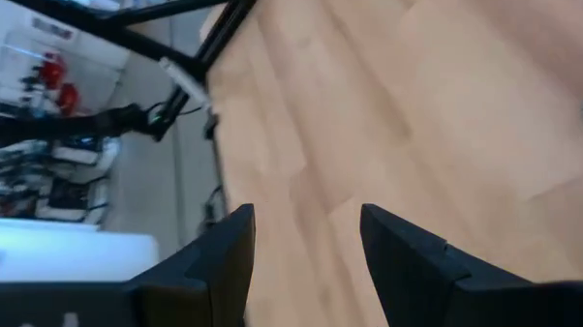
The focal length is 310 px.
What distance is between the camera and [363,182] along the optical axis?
1.181 ft

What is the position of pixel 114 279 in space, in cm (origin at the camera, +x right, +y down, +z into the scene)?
(-140.2, 91.8, 243.1)

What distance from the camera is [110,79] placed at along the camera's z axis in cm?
474.6

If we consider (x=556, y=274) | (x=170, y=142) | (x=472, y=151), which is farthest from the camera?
(x=170, y=142)

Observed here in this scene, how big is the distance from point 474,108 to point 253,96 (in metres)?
0.378

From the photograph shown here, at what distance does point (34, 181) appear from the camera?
4.147 m

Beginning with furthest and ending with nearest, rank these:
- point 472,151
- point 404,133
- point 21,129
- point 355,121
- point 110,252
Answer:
1. point 110,252
2. point 21,129
3. point 355,121
4. point 404,133
5. point 472,151

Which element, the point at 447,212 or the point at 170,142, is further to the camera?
the point at 170,142

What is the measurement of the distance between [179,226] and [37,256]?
3.303 feet

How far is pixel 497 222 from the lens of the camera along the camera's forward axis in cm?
25.9

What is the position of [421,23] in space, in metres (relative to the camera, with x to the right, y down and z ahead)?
(0.144, -0.155, 0.349)

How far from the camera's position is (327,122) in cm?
42.3

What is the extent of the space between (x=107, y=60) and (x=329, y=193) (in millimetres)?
5344

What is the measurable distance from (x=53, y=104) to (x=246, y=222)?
559.2 centimetres

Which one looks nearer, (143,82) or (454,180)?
(454,180)

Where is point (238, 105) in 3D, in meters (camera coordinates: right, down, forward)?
(-0.103, -0.112, 0.607)

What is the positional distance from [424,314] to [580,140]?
248 millimetres

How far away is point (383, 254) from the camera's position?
0.293 feet

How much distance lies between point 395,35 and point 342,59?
0.256 ft

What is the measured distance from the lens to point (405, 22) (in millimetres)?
365

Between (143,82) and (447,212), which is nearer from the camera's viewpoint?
(447,212)

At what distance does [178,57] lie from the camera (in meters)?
0.708

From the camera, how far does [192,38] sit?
77.7cm
